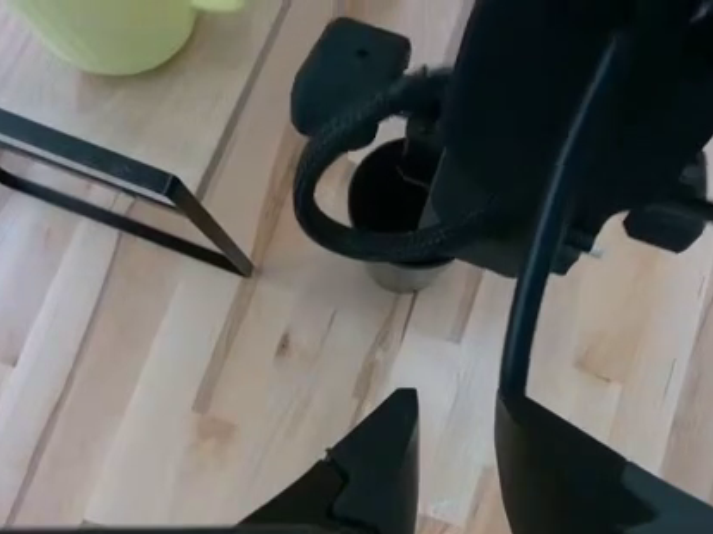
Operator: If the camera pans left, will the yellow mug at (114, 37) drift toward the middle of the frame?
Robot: Yes
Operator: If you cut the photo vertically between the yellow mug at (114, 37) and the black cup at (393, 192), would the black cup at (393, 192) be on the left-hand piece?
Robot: No
